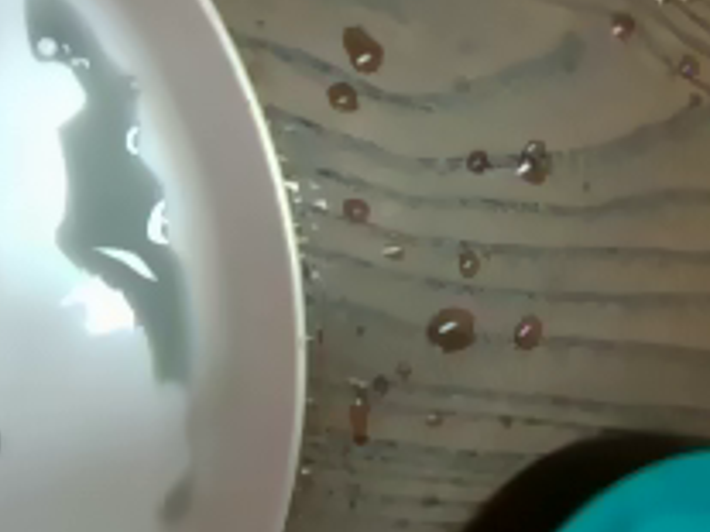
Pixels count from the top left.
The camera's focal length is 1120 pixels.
| point [673, 372] distance to camera | 8.4 in |
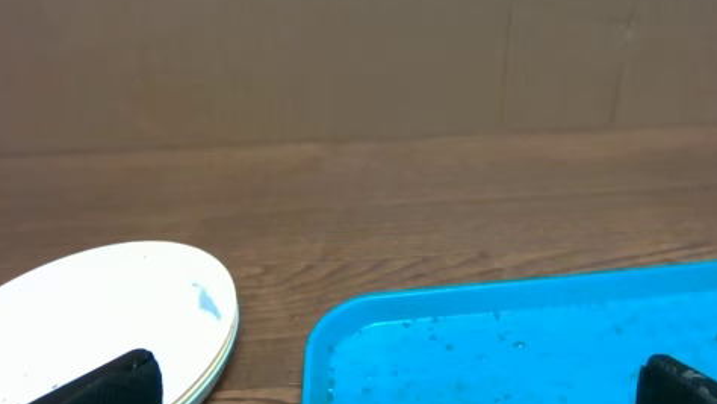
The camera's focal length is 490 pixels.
| point [502, 383] distance to camera | 11.0 in |
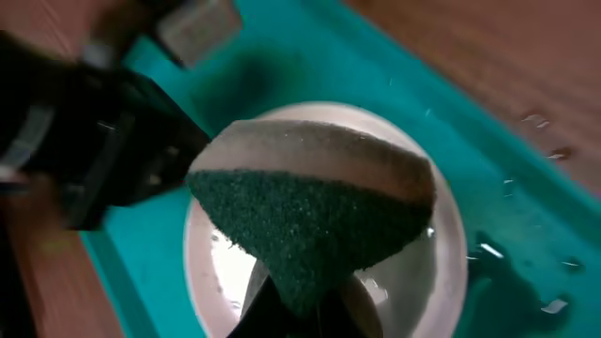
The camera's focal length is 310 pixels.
| point [246, 222] distance to camera | 2.7 in |
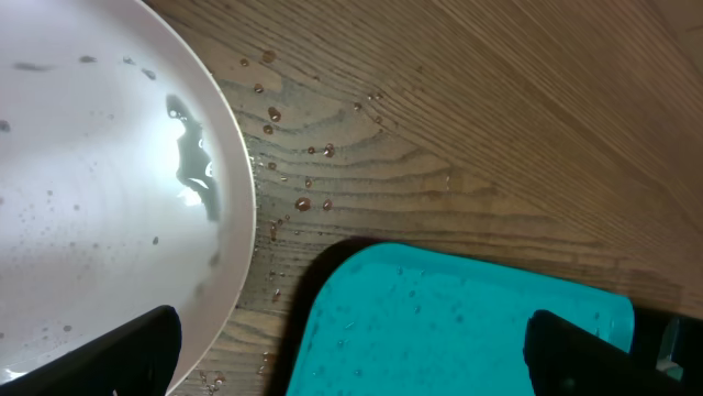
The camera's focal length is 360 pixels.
| point [238, 371] distance to camera | 7.5 in |
